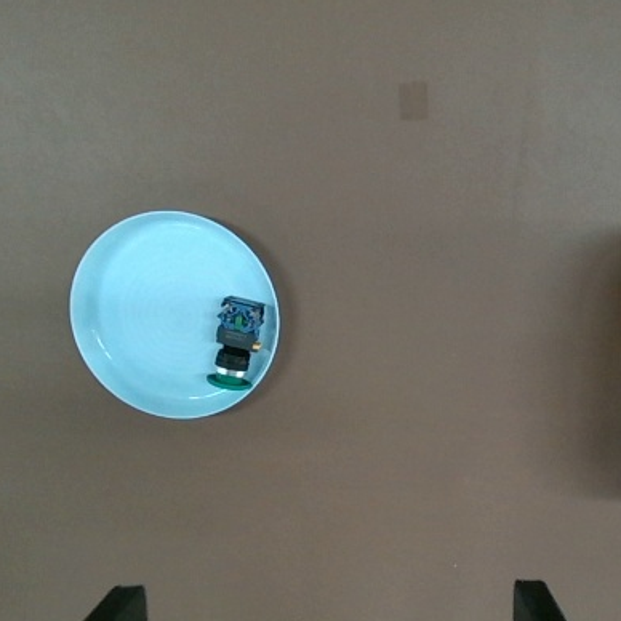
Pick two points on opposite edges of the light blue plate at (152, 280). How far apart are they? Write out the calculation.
Physical size ~ 18.2 cm
Edge pixels: (104, 385), (244, 245)
Size in pixels = sqrt((244 - 104)**2 + (385 - 245)**2) = 198 px
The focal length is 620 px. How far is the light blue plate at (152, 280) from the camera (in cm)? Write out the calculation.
Depth = focal length * physical size / size in pixels = 620 * 18.2 / 198 = 57.0 cm
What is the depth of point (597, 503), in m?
0.60
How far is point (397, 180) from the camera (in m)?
0.53
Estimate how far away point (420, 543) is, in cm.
61.0
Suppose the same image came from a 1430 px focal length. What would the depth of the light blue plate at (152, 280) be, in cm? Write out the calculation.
Depth = focal length * physical size / size in pixels = 1430 * 18.2 / 198 = 131.4 cm
